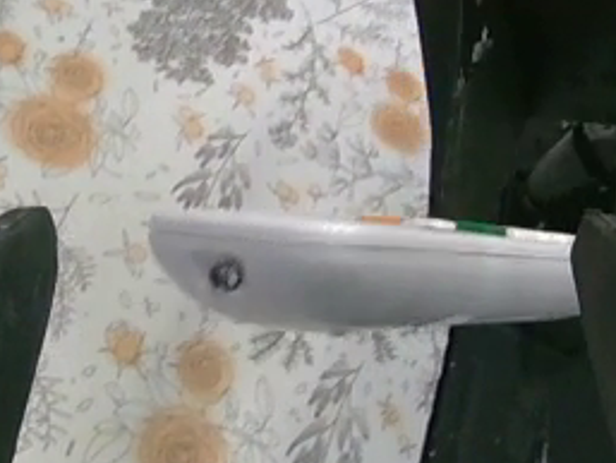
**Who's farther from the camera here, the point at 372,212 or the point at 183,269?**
the point at 372,212

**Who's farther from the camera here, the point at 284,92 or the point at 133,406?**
the point at 284,92

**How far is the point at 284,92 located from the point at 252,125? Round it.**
~4 cm

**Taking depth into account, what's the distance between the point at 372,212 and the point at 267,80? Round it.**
~10 cm

